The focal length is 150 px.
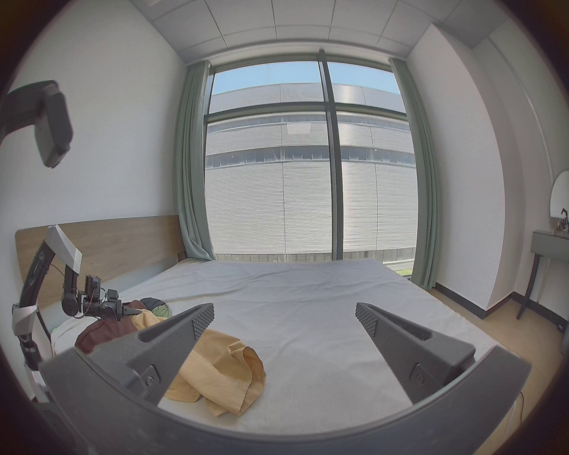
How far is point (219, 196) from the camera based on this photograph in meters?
1.507

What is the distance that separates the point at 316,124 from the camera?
1.441 m

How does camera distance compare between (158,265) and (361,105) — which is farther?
(361,105)

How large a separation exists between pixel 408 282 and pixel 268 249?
123.1cm

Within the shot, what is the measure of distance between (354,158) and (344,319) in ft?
4.630

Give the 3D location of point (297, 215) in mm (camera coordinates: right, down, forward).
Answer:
(133, -122, 1518)

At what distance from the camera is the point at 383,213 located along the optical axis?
1.374 metres

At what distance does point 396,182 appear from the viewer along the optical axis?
133.7 cm

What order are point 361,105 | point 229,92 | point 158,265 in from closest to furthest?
point 158,265, point 361,105, point 229,92

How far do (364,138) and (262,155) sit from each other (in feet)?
3.529

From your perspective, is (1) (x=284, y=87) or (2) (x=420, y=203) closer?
(2) (x=420, y=203)

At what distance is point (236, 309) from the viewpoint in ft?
2.261

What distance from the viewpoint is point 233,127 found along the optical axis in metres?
1.480

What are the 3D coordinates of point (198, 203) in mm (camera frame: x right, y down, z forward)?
(-849, -245, 1396)

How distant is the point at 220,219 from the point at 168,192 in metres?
0.632

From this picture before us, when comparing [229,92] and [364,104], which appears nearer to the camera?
[364,104]

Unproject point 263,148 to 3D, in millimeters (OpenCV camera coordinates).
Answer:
(-207, -817, 1474)

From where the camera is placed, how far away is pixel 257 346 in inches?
18.22

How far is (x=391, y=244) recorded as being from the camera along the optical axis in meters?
1.392

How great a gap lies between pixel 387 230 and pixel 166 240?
2.181m

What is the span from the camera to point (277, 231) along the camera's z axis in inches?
60.35

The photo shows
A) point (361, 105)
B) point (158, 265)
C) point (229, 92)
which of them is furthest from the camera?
point (229, 92)

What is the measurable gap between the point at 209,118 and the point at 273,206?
131.8cm
